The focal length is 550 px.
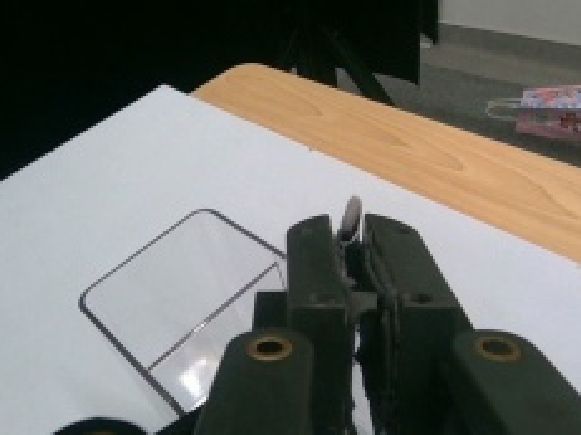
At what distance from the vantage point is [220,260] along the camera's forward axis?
8.87 inches

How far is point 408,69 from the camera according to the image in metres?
1.43

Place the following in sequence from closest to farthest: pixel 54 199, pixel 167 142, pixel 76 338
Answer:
pixel 76 338 < pixel 54 199 < pixel 167 142

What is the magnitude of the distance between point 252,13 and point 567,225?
1230 millimetres

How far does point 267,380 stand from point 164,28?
1.32 meters

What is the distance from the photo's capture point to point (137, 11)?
120.8cm

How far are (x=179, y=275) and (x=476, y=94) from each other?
1.53 metres

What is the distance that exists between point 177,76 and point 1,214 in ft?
3.22

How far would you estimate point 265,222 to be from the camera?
357 millimetres

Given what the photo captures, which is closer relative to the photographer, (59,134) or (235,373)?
(235,373)

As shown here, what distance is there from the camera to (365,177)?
1.224 ft

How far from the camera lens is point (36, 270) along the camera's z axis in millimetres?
363

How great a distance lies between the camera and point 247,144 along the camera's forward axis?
0.43 meters

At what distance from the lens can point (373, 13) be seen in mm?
1385

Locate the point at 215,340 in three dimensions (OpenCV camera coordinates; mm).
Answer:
(-26, 43, 188)

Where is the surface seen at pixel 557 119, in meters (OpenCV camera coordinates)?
(0.652, -0.240, 1.337)

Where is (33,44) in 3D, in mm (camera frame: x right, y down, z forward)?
(-505, -341, 1088)

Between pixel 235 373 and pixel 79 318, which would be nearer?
pixel 235 373

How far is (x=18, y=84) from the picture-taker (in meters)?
1.09

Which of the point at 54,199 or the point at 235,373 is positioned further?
the point at 54,199

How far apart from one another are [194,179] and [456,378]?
35.3 cm

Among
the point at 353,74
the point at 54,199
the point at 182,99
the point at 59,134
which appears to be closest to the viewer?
the point at 54,199

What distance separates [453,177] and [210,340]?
0.26m
